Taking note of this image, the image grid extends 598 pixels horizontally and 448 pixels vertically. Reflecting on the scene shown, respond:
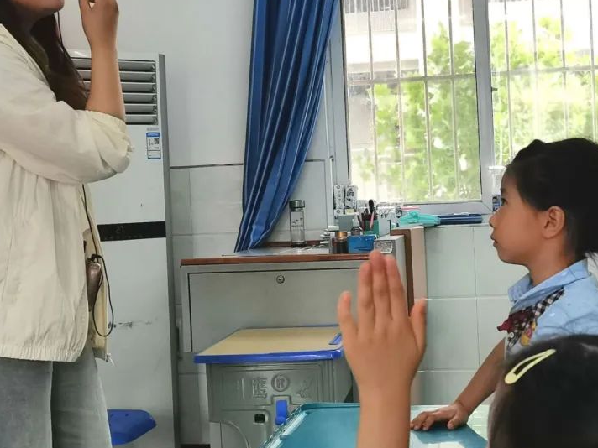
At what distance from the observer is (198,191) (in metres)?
4.08

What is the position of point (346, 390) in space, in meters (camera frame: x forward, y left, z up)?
(2.82, -0.15, -0.53)

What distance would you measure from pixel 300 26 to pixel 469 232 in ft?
3.91

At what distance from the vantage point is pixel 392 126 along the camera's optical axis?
4.15m

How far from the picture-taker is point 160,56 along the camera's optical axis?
3.74 m

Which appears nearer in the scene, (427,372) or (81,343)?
(81,343)

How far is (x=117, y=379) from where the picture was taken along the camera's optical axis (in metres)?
3.68

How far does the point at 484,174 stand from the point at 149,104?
5.10ft

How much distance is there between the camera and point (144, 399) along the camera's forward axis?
3704 millimetres

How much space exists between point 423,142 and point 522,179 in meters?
2.30

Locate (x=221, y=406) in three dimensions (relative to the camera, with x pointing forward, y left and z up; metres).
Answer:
(2.74, 0.24, -0.56)

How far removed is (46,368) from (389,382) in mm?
812

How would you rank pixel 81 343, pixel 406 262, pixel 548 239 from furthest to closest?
pixel 406 262
pixel 548 239
pixel 81 343

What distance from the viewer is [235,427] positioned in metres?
2.77

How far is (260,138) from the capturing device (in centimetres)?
393

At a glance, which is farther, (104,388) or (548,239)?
(104,388)

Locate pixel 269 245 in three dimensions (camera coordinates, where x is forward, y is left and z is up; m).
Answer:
(3.96, 0.13, -0.10)

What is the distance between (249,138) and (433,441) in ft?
8.27

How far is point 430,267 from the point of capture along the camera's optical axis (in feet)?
13.1

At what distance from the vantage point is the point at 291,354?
2.65 metres

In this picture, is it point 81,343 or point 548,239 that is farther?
point 548,239

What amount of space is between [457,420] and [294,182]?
2395 mm

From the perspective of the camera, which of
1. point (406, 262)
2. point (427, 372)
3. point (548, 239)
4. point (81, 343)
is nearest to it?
point (81, 343)
